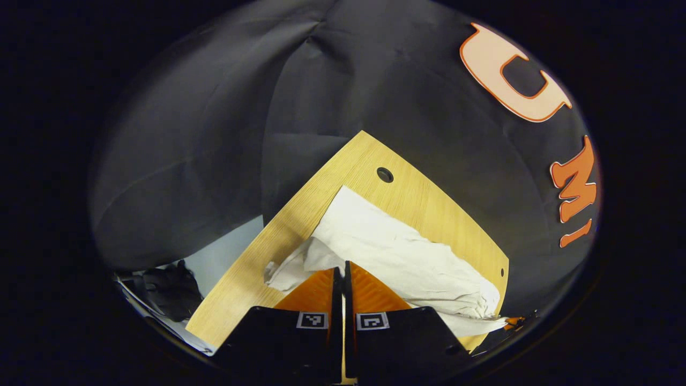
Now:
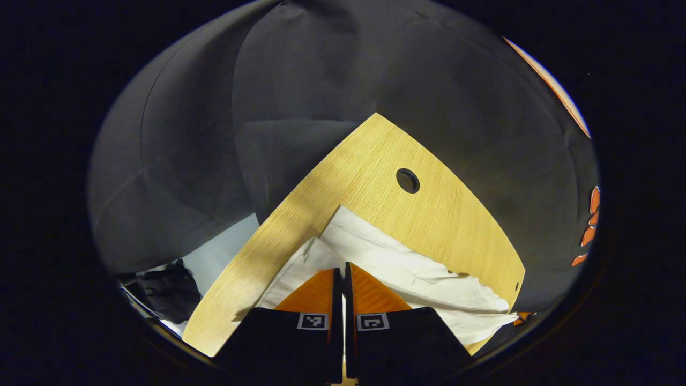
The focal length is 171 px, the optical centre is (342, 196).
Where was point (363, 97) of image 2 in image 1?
[354, 119]
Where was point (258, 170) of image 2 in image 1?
[273, 173]
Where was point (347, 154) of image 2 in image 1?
[345, 157]
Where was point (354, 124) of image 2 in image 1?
[347, 139]
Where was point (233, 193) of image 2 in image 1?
[246, 193]
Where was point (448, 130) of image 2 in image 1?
[413, 140]
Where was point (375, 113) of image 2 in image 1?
[361, 131]
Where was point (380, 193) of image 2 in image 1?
[367, 181]
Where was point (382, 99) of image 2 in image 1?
[366, 121]
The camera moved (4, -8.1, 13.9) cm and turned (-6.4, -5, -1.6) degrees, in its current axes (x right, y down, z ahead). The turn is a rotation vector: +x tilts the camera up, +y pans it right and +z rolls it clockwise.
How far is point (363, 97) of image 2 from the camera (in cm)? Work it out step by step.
In image 1: (354, 119)
Lens distortion: too large to triangulate
Depth by eye: about 31.6 cm
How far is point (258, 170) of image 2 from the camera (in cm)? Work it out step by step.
In image 1: (273, 173)
Lens distortion: too large to triangulate
Depth by eye: about 41.5 cm
